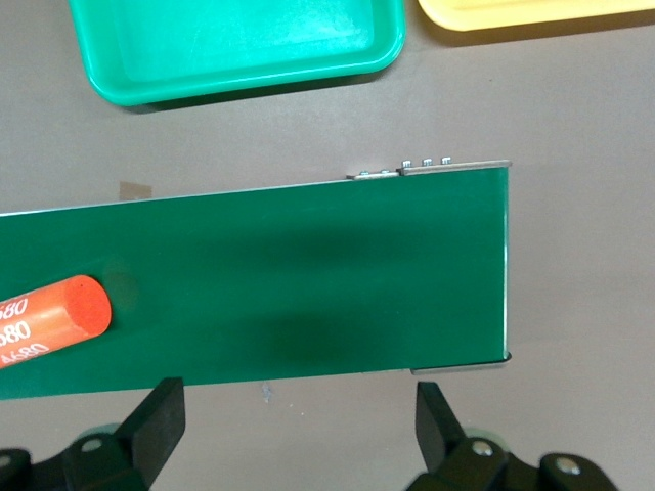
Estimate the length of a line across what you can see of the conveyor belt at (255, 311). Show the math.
Actual size: about 14.5 cm
Endpoints: (247, 191), (261, 380)
Size in pixels = sqrt((261 - 247)^2 + (380 - 191)^2) = 190 px
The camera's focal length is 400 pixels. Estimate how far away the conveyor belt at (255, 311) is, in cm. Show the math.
Distance from the camera = focal length * actual size / size in pixels = 400 * 14.5 / 190 = 30.5 cm
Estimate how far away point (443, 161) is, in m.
0.342
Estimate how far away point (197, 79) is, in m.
0.321
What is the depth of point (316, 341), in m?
0.302
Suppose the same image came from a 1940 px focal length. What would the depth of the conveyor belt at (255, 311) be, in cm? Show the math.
Distance from the camera = focal length * actual size / size in pixels = 1940 * 14.5 / 190 = 148.1 cm
